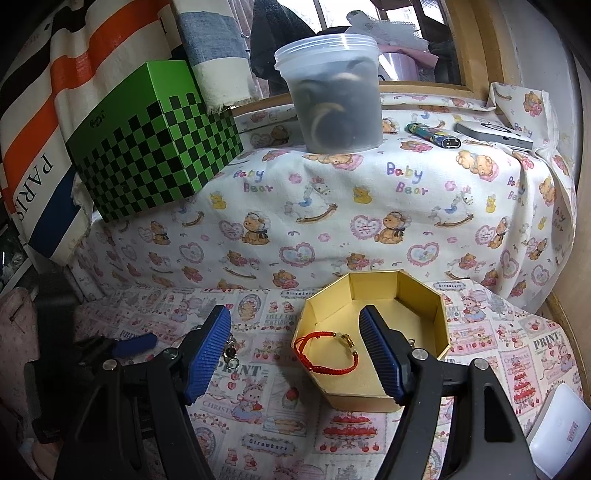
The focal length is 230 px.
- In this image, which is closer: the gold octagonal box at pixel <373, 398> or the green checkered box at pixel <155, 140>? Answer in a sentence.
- Of the gold octagonal box at pixel <373, 398> and the green checkered box at pixel <155, 140>, the shallower in depth is the gold octagonal box.
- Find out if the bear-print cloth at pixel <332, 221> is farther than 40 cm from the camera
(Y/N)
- N.
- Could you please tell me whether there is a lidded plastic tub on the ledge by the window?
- Yes, a lidded plastic tub is standing on the ledge by the window.
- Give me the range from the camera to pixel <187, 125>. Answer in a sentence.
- As far as I can tell, pixel <187, 125> is 16.3 cm from the camera.
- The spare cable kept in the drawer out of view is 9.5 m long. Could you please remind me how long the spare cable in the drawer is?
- The spare cable is 9.5 m long.
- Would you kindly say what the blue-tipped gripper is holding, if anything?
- The gripper is open and doesn't appear to be holding anything.
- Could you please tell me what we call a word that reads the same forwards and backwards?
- A palindrome
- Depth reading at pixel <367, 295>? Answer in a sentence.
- As far as I can tell, pixel <367, 295> is 22.0 cm from the camera.
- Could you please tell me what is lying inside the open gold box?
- A red bracelet
